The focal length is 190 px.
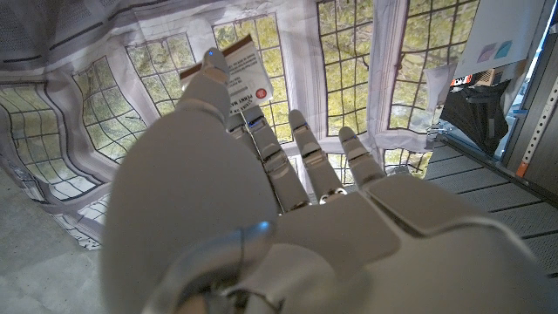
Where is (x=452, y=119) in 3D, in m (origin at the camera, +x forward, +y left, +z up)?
(1.804, -1.650, 0.366)

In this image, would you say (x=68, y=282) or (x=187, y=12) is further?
(x=68, y=282)

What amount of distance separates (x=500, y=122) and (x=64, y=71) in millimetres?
2532

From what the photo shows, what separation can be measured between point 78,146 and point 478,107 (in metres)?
2.39

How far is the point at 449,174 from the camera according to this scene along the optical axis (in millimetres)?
1802

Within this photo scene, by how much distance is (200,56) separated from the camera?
19.99 inches

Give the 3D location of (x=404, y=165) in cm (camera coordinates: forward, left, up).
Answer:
(71.7, -47.9, -1.2)

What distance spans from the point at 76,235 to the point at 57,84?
2.051 feet

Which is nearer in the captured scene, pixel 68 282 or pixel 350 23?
pixel 350 23

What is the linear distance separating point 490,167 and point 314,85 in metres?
2.10

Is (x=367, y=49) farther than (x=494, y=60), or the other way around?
(x=494, y=60)

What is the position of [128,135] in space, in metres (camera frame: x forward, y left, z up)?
(0.613, 0.461, 0.076)

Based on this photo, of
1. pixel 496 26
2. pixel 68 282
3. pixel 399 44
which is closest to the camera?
pixel 399 44

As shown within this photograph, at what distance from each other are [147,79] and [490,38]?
1865mm

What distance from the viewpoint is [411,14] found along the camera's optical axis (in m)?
0.49

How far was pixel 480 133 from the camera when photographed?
5.487 ft

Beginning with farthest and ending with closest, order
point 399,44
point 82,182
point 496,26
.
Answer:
point 496,26 → point 82,182 → point 399,44

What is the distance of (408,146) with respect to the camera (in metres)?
0.67

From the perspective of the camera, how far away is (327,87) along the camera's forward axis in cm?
58.5

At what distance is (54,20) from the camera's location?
1.621ft

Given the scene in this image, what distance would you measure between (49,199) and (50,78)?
40.2 centimetres

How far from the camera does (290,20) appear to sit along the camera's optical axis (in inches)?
20.05

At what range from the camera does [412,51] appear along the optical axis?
0.53 metres
